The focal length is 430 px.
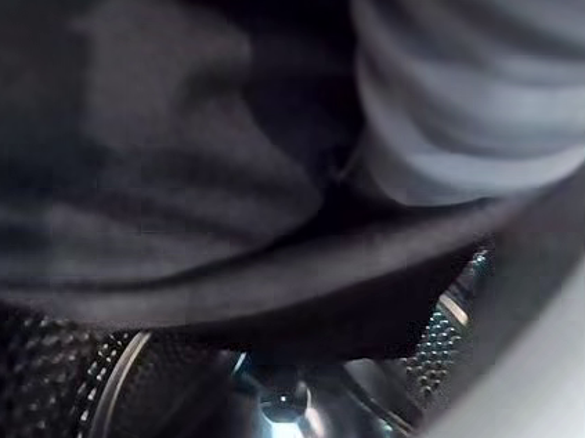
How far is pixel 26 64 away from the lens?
0.217ft

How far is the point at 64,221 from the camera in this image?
0.077 m

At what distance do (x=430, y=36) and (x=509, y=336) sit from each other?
0.041 metres

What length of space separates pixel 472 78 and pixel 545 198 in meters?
0.030

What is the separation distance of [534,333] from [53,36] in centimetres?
7.8

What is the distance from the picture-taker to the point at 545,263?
62mm

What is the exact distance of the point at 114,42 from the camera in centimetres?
6.7

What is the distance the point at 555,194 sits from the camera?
2.61 inches

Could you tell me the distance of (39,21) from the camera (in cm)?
6.5

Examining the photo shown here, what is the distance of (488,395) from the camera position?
5.1cm

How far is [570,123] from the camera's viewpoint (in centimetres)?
5.1

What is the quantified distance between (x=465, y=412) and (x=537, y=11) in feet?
0.149

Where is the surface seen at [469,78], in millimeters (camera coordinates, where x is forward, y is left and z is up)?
(50, -21, 17)

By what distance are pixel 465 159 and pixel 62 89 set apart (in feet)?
0.195

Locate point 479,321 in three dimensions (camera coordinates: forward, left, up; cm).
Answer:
(6.5, -2.9, -1.6)

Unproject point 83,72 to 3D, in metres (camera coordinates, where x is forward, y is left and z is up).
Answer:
(0.068, 0.031, 0.022)

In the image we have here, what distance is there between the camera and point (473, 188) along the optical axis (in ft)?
0.205
